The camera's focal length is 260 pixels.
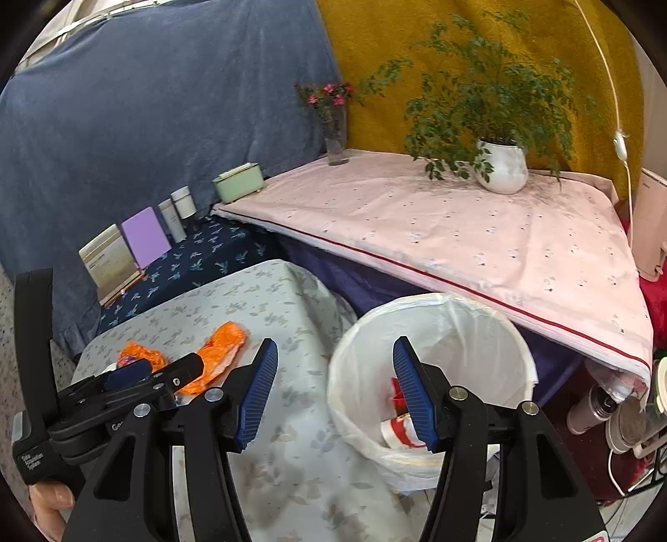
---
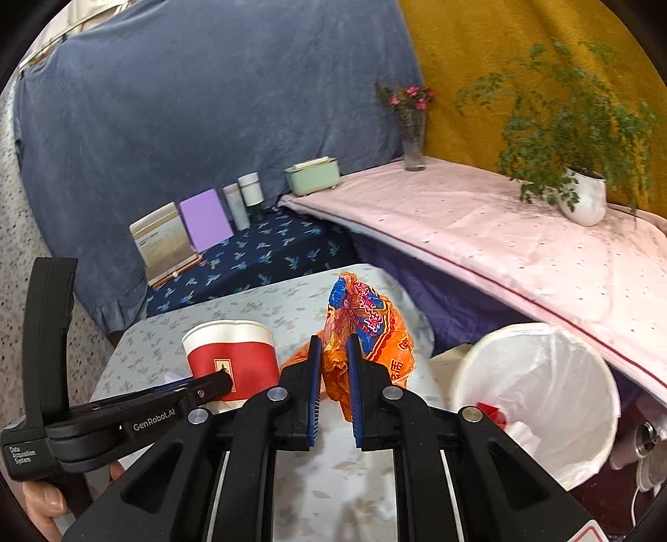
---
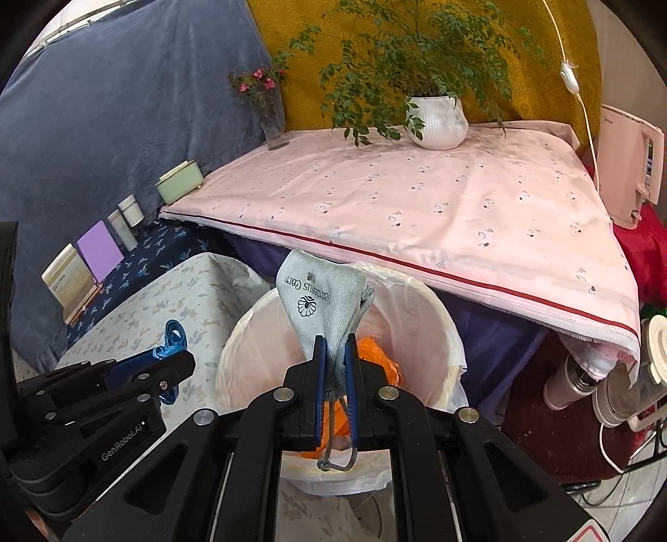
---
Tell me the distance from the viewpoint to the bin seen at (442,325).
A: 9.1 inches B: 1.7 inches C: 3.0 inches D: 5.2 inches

A: 9.1 inches

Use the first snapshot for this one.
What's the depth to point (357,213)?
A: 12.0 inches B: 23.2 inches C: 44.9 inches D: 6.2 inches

B: 23.2 inches

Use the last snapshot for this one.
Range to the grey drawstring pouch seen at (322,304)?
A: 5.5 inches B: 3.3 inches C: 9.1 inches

A: 5.5 inches

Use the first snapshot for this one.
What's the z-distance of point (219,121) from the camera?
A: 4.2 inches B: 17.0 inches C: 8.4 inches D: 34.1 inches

D: 34.1 inches

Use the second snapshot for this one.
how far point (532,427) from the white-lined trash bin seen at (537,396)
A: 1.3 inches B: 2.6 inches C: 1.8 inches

B: 2.6 inches

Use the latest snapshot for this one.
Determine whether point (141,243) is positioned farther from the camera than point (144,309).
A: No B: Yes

B: Yes

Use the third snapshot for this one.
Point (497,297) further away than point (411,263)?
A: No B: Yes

A: No

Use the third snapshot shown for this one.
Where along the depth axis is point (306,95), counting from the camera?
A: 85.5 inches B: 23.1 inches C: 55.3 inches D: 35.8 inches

D: 35.8 inches

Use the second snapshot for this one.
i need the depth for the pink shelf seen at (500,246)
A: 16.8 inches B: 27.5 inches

A: 16.8 inches

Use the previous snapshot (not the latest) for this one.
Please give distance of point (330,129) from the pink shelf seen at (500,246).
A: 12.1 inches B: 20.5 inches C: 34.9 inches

C: 34.9 inches

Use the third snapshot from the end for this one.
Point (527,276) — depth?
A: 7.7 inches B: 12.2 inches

B: 12.2 inches

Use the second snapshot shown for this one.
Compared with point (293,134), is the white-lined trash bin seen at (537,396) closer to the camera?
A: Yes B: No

A: Yes

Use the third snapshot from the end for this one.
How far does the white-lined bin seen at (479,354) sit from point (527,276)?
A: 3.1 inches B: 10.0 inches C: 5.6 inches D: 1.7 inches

C: 5.6 inches

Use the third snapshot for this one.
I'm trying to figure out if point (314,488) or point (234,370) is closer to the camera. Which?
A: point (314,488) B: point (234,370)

A: point (314,488)

